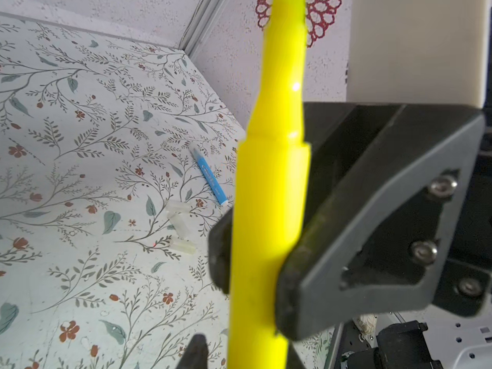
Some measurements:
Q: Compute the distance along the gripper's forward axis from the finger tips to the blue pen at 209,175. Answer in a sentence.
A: That'd be 14.4 inches.
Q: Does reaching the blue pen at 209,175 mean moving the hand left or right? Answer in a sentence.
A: I'd say left.
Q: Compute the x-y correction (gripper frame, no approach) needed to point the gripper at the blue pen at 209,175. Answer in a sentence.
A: The gripper should go 2.5 inches to the left and 3.5 inches down.
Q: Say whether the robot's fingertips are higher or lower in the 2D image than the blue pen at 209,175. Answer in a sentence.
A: In the 2D image, the robot's fingertips appear lower than the blue pen at 209,175.
